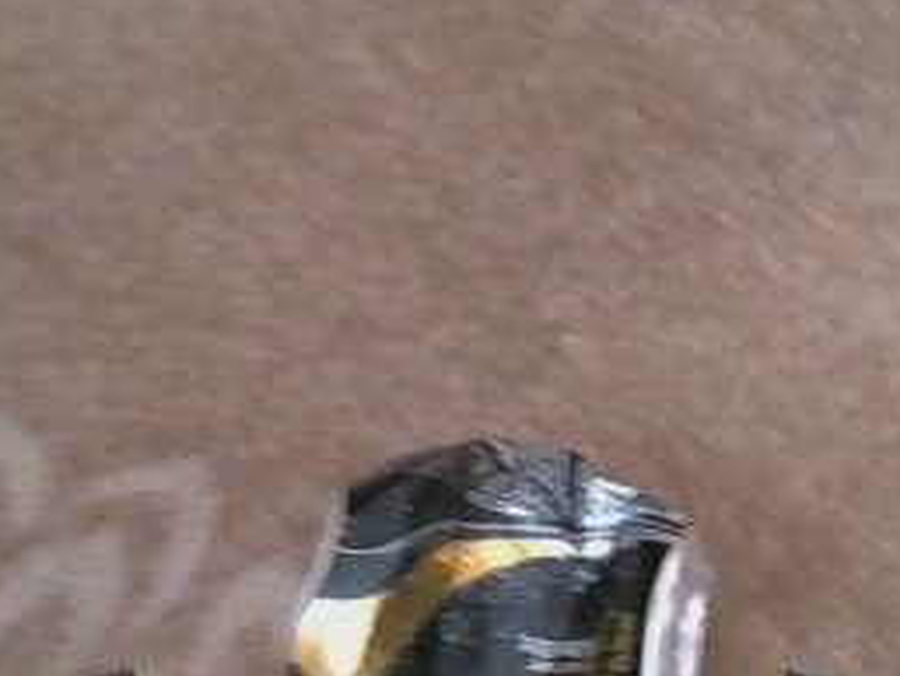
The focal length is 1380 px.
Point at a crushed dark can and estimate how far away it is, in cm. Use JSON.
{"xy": [502, 628], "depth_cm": 32.0}
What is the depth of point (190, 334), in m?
0.43
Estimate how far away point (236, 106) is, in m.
0.49
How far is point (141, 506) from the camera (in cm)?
39.1
